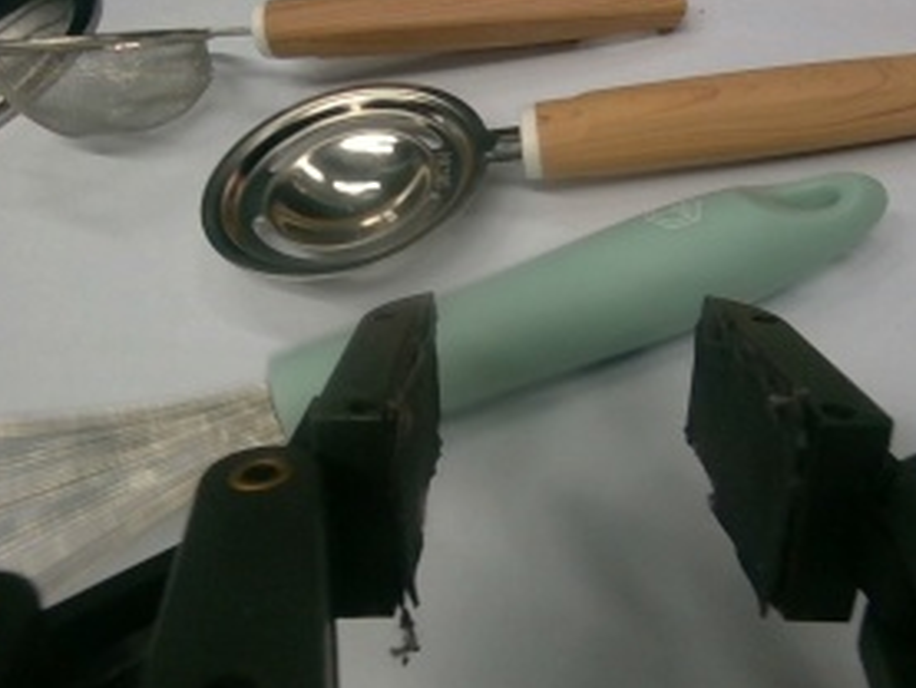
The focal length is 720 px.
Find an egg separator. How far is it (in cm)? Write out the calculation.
Pixel: (342, 176)
Opposite edges: (203, 212), (887, 56)
Apparent size = √((887 - 203)² + (212 - 56)²) = 702 px
Physical size ≈ 16.7 cm
Depth = focal length · physical size / apparent size = 720 · 16.7 / 702 = 17.1 cm
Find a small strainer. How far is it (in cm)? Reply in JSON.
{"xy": [100, 77], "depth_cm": 20.0}
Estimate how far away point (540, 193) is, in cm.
18.2
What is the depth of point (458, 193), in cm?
16.8
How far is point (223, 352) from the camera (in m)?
0.171
